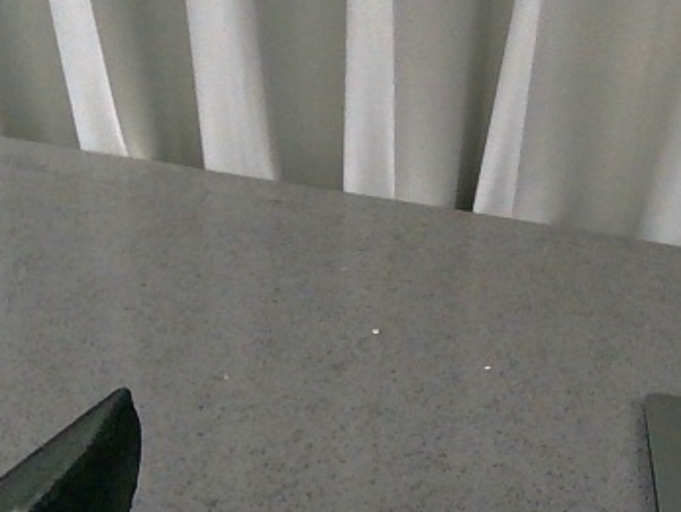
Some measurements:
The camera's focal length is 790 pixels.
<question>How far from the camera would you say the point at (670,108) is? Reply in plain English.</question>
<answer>The estimated depth of the point at (670,108) from the camera is 649mm.</answer>
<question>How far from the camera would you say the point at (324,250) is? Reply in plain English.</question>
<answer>The estimated depth of the point at (324,250) from the camera is 672mm.</answer>
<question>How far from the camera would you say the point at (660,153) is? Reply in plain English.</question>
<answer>The estimated depth of the point at (660,153) from the camera is 673mm.</answer>
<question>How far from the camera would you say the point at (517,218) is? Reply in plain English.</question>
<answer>The estimated depth of the point at (517,218) from the camera is 726mm.</answer>
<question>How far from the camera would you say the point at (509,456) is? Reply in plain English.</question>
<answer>The estimated depth of the point at (509,456) from the camera is 467mm.</answer>
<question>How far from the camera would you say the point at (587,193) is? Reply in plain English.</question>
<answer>The estimated depth of the point at (587,193) from the camera is 716mm.</answer>
